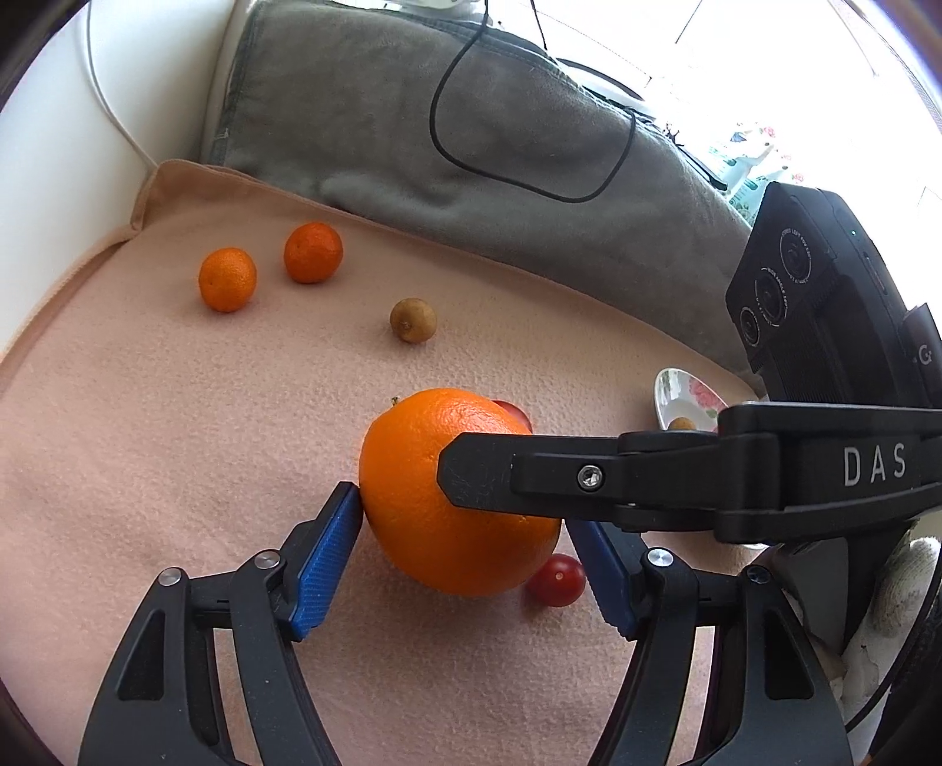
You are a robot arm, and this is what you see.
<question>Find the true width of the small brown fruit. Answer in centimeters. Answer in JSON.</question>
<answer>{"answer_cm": 2.8}</answer>
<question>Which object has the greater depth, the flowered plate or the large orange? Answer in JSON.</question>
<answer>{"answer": "flowered plate"}</answer>
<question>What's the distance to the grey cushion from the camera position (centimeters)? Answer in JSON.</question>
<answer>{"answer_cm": 21.3}</answer>
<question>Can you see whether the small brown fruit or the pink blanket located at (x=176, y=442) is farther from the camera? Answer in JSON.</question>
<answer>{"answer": "small brown fruit"}</answer>
